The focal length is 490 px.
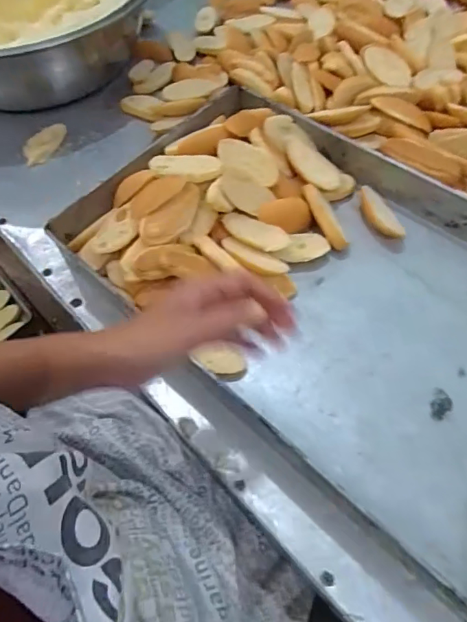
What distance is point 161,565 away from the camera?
1.285ft

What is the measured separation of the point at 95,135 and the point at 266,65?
0.970ft

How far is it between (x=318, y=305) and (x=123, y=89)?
0.498 m

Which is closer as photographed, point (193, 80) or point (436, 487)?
point (436, 487)

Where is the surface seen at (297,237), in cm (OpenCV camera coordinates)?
(7.9, -9.4, 61.0)

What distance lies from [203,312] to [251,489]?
8.12 inches

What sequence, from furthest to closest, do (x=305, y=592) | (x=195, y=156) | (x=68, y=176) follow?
(x=68, y=176) → (x=195, y=156) → (x=305, y=592)

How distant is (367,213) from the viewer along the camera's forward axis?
63.0cm

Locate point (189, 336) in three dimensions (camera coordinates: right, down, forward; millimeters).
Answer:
(-32, 16, 356)

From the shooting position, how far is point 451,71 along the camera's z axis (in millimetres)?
741

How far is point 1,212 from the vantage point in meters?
0.666

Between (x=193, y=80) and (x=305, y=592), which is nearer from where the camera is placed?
(x=305, y=592)

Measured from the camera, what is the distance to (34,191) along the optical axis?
692mm

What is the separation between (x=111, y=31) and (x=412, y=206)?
58.5 centimetres

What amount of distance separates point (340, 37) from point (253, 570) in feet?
2.452

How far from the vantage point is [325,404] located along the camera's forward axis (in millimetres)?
530

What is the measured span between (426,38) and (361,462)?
0.667 meters

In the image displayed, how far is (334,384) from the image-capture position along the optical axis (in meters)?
0.539

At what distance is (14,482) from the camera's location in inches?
9.91

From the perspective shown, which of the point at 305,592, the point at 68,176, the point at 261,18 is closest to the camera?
the point at 305,592

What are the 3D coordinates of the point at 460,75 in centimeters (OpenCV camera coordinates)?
(33.9, -35.5, 72.0)

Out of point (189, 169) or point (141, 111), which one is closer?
point (189, 169)

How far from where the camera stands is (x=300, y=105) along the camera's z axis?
2.239 ft
